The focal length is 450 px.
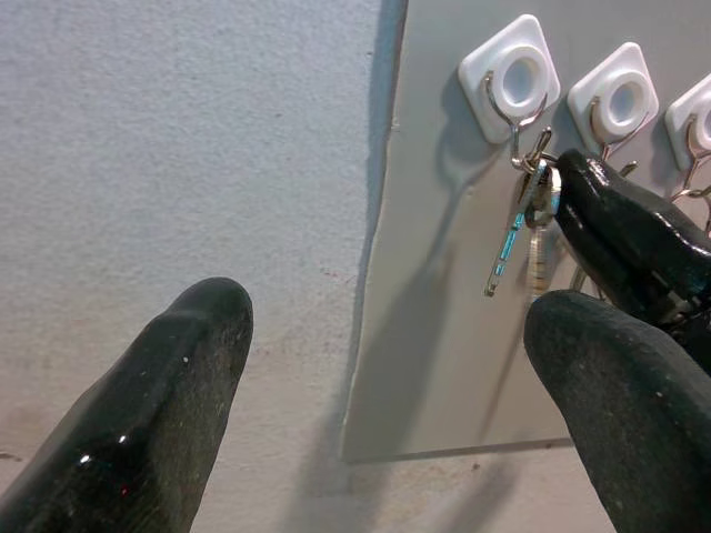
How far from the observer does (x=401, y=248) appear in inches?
8.45

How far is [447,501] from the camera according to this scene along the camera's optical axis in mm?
290

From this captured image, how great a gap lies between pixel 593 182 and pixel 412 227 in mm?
77

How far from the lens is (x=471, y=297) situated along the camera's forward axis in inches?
9.23

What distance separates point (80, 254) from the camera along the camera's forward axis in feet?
0.59

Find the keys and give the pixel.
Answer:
[538, 251]

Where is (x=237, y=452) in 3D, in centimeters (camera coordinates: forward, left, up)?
(23.3, 6.4, -9.4)

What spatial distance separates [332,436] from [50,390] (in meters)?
0.14

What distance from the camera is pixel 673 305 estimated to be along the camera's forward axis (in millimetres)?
137

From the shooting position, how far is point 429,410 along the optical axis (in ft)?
0.84

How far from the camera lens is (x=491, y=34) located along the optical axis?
0.612 ft

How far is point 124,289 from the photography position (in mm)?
189

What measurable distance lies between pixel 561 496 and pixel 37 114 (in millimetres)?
375

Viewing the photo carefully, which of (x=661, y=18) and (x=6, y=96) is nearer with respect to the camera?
(x=6, y=96)

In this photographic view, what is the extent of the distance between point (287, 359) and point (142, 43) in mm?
146

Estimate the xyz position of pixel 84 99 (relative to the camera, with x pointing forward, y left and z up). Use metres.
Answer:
(0.160, 0.099, 0.062)

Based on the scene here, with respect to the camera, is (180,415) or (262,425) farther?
(262,425)

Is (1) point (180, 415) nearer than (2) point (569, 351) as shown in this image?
Yes
